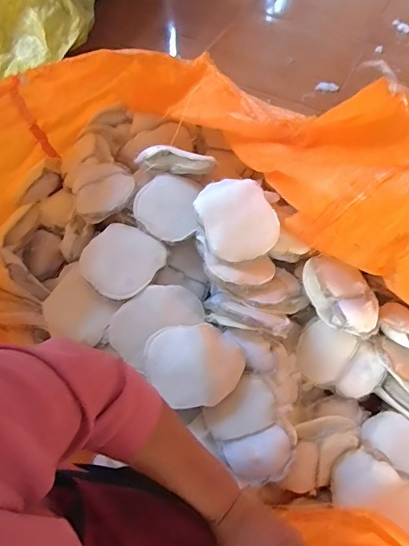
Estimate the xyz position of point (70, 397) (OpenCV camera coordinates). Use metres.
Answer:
(-0.107, 0.099, 0.314)

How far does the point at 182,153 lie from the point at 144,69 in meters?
0.235

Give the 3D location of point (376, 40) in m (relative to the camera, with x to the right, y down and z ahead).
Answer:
(0.745, -1.009, 1.699)

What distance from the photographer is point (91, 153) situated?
954mm

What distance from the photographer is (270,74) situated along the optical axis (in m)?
1.698

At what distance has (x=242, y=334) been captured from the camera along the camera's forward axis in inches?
28.62

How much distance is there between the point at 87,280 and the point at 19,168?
1.209 feet

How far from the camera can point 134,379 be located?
1.288 feet

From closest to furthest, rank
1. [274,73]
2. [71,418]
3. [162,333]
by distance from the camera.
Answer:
[71,418] → [162,333] → [274,73]

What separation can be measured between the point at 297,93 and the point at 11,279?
4.710 feet

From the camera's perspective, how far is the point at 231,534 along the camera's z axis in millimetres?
410

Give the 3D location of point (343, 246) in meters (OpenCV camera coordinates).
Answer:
(0.190, -0.036, 0.532)

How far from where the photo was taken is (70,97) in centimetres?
86.7

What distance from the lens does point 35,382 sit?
0.278m

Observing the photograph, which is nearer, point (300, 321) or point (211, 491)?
point (211, 491)

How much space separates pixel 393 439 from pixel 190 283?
0.484 m

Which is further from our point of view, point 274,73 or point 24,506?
point 274,73

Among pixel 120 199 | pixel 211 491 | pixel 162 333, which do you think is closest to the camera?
pixel 211 491

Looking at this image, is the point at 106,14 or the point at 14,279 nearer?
the point at 14,279

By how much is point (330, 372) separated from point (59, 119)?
83.2cm

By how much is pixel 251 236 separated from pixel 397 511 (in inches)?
21.08

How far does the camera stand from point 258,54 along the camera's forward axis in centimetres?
168.8

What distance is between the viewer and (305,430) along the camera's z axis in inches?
28.51
